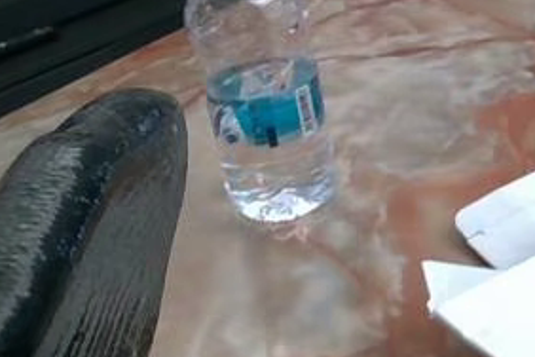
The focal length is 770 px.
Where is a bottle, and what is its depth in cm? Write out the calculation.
Location: (245, 10)
Opposite edges: (206, 78), (308, 52)
Size in pixels = sqrt((308 - 206)^2 + (78 - 52)^2) = 105 px
Actual size ≈ 4.4 cm
Depth = focal length * actual size / size in pixels = 770 * 4.4 / 105 = 32.3 cm
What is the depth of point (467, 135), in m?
0.396
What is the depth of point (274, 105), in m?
0.319
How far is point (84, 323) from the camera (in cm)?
6.5
